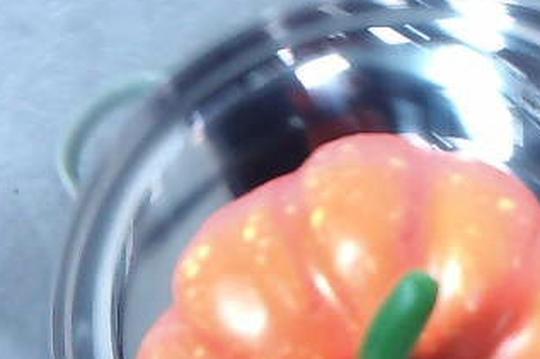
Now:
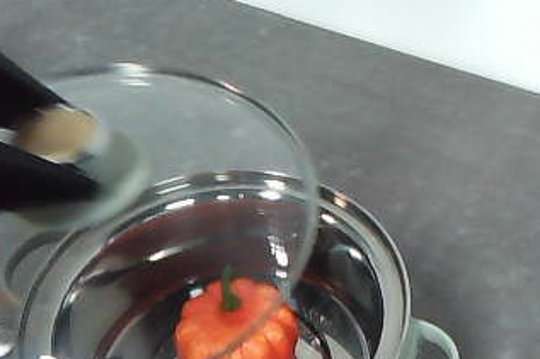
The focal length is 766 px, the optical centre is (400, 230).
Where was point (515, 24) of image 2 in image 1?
out of view
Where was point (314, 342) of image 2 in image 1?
hidden
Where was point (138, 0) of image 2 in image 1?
out of view
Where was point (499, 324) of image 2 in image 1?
out of view
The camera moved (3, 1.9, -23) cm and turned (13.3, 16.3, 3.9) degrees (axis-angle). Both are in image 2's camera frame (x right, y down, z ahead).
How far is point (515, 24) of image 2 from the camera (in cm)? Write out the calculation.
In image 1: out of view, so can't triangulate
Estimated depth ≈ 82.0 cm
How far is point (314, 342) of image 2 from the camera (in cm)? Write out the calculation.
In image 1: hidden, so can't triangulate
Estimated depth ≈ 58.8 cm
